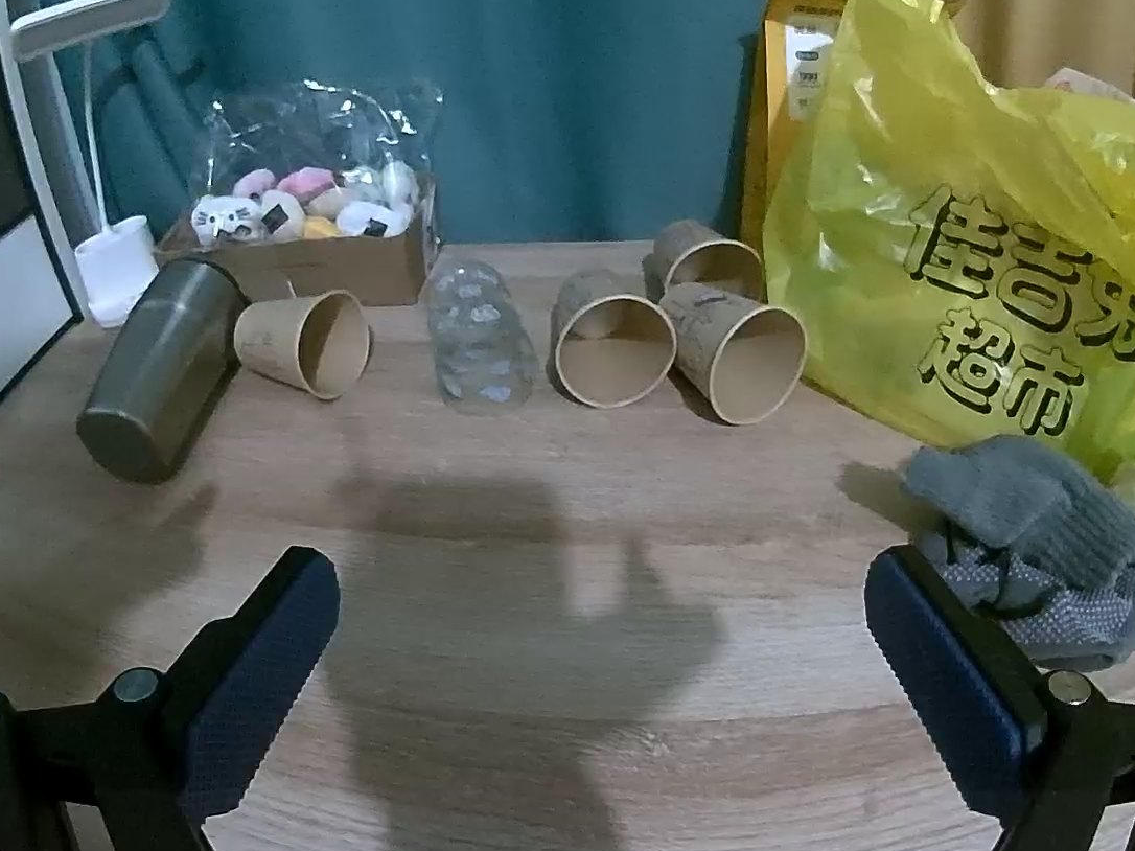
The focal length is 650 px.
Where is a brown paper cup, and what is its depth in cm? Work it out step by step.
Pixel: (758, 360)
Endpoints: (710, 405), (744, 297)
Size in the image = √((744 − 710)² + (405 − 297)²) = 113 px
Actual size ≈ 6.8 cm
Distance = focal length × actual size ÷ size in the image = 650 × 6.8 ÷ 113 = 39.1 cm
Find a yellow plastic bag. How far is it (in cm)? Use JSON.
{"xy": [985, 260], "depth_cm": 33.1}
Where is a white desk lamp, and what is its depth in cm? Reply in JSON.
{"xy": [114, 260], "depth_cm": 50.8}
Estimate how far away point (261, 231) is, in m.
0.476
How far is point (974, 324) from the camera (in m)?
0.332
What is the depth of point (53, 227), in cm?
47.1
